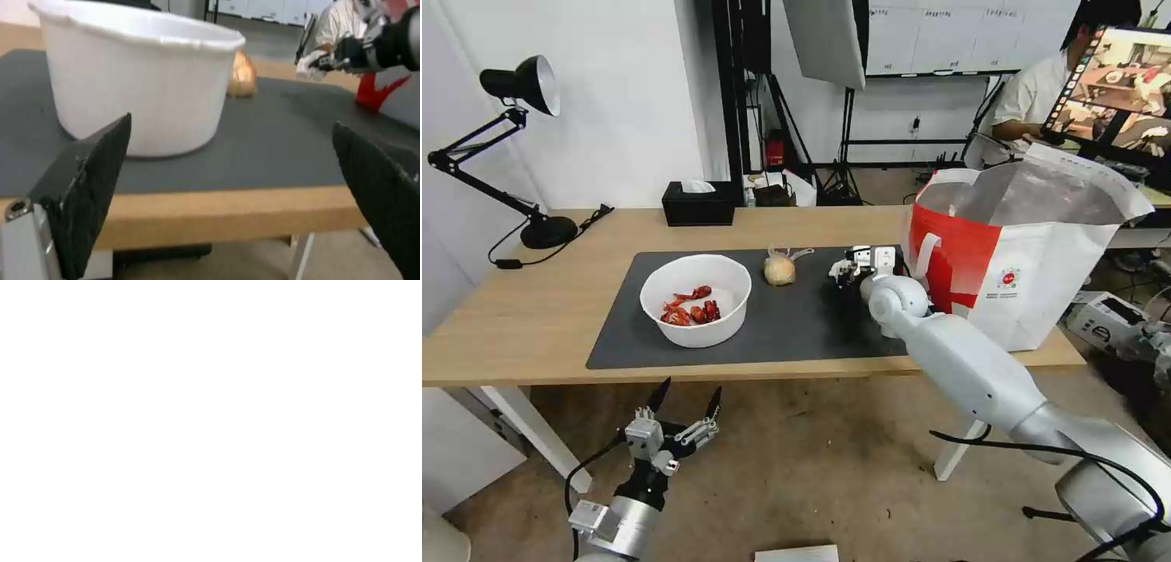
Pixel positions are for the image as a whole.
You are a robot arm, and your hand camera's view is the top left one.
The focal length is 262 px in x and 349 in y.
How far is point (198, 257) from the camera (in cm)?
123.0
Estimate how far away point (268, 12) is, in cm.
299.1
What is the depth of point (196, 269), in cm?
118.6
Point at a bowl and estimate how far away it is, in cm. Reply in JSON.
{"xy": [136, 76], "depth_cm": 22.9}
